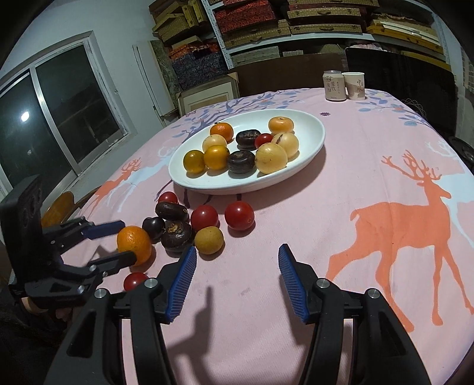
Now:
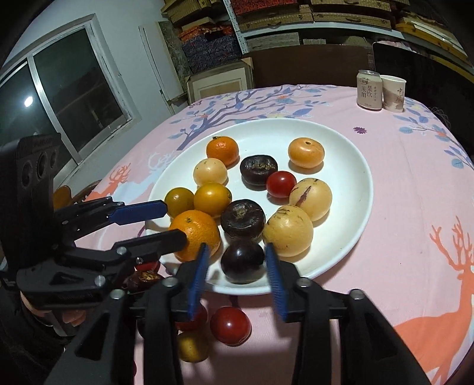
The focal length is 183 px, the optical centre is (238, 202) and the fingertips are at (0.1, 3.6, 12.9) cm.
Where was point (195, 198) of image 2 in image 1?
[204, 155]
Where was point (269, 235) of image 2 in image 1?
[258, 155]
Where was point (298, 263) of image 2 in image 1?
[277, 172]
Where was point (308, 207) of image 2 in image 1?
[282, 144]
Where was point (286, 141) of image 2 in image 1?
[267, 121]
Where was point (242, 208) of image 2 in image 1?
[240, 153]
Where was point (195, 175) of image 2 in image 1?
[204, 145]
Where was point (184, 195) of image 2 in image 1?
[198, 153]
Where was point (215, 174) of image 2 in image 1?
[218, 143]
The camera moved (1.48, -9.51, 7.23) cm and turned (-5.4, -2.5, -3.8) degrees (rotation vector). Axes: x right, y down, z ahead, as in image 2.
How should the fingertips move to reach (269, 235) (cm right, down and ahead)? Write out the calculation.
Match in image 1: (258, 155)
Lens distortion: small
Without the rotation = (258, 155) rotated by (5.4, 2.5, 3.8) degrees = (271, 138)
Shift in y = 138 - 235 = -97 px
Pixels from centre = 138 - 202 = -64 px
Depth = (focal length · move down - pixels from centre · move ahead) / shift = (183 · (-9.51) - (-64) · 7.23) / (-97) = (-1740.33 - (-462.72)) / (-97) = -1277.61 / (-97) = 13.2 cm
Right of the camera = (x - centre x) · depth / focal length = (269 - 238) · 13.2 / 183 = 2.2 cm
Down from the camera = (y - centre y) · depth / focal length = (235 - 202) · 13.2 / 183 = 2.4 cm
Offset = (right, down, depth) - fingertips = (2.2, 2.4, 13.2) - (0.1, 3.6, 12.9) = (2.1, -1.2, 0.3) cm
Between the fingers? maybe
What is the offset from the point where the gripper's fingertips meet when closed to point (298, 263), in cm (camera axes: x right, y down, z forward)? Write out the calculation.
Match in image 1: (277, 172)
Lens distortion: small
Without the rotation = (277, 172) rotated by (5.4, 2.5, 3.8) degrees = (289, 157)
Shift in y = 157 - 263 = -106 px
Pixels from centre = 157 - 202 = -45 px
Depth = (focal length · move down - pixels from centre · move ahead) / shift = (183 · (-9.51) - (-45) · 7.23) / (-106) = (-1740.33 - (-325.35)) / (-106) = -1414.98 / (-106) = 13.3 cm
Right of the camera ≈ 4.8 cm
Down from the camera ≈ 4.9 cm
Offset = (right, down, depth) - fingertips = (4.8, 4.9, 13.3) - (0.1, 3.6, 12.9) = (4.7, 1.3, 0.4) cm
Between the fingers? maybe
